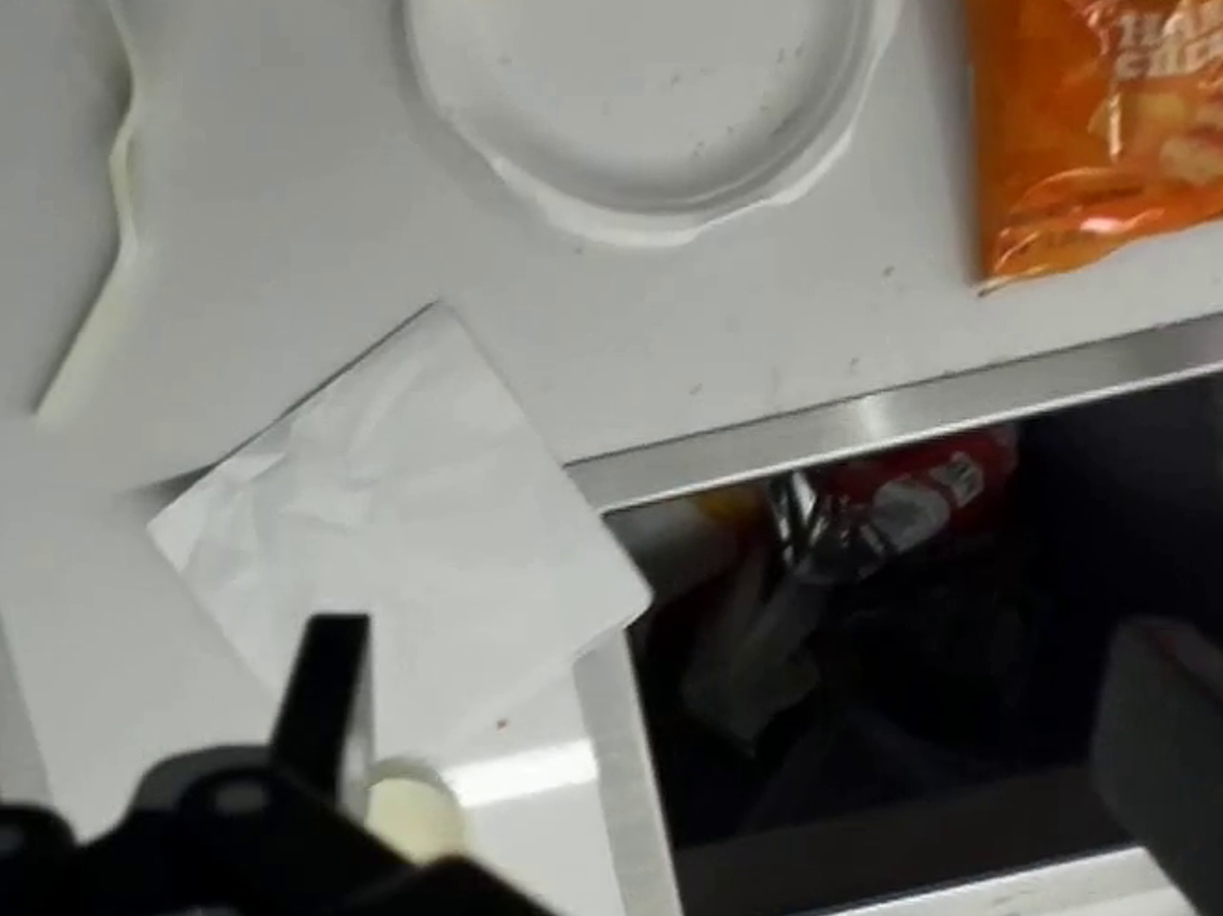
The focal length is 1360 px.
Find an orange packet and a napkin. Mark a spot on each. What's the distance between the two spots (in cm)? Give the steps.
Orange packet: at (1188, 65), depth ≈ 37.5 cm
Napkin: at (412, 506), depth ≈ 43.8 cm
Offset across the image ≈ 24.9 cm
Depth offset = 43.8 − 37.5 = 6.3 cm
Distance = √(offset across the image² + depth offset²) = √(24.9² + 6.3²) = 25.7 cm
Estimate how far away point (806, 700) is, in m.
0.83
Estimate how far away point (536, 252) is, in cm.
42.8
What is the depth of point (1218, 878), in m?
0.14
